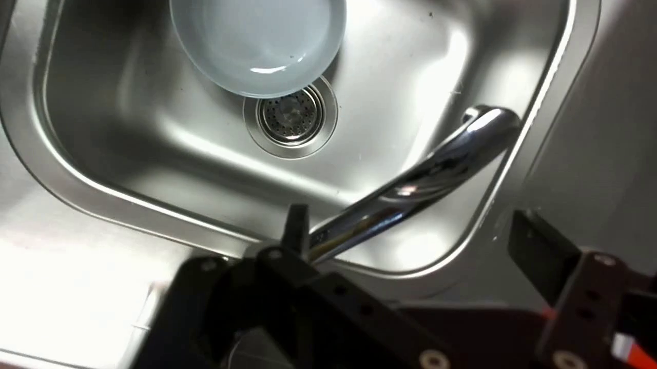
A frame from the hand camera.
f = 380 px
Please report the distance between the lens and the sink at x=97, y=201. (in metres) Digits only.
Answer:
0.327
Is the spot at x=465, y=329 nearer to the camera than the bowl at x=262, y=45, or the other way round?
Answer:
spot at x=465, y=329
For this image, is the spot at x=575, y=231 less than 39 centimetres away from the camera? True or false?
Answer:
false
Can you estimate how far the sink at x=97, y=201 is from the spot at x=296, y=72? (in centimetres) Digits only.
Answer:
25.2
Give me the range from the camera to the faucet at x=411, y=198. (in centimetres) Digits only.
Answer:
18.0
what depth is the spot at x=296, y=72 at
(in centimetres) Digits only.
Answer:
45.2
